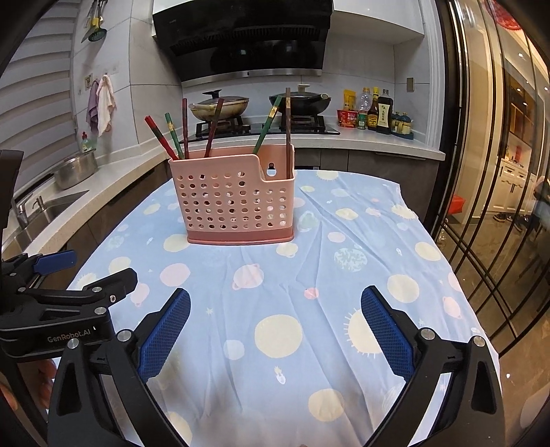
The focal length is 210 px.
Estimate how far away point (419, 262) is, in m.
0.286
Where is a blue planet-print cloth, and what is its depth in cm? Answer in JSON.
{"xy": [275, 359], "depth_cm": 18.7}
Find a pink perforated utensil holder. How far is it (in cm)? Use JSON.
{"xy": [235, 196], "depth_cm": 29.7}
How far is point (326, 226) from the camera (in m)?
0.376
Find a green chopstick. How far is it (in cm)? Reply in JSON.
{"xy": [277, 101], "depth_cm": 27.8}
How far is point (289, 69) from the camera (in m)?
1.000
